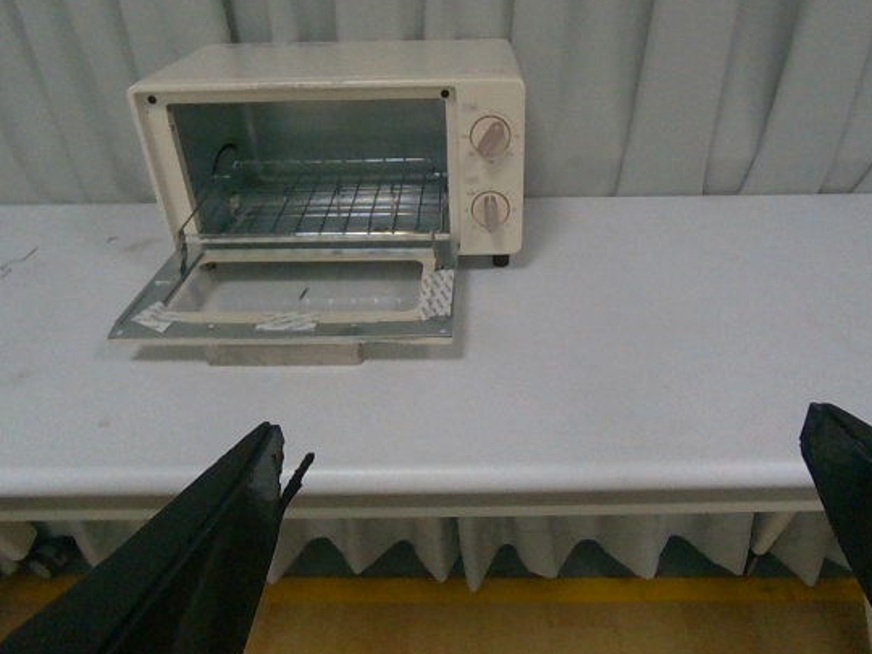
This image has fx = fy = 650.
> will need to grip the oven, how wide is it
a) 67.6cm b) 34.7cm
b
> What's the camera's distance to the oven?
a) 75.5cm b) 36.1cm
a
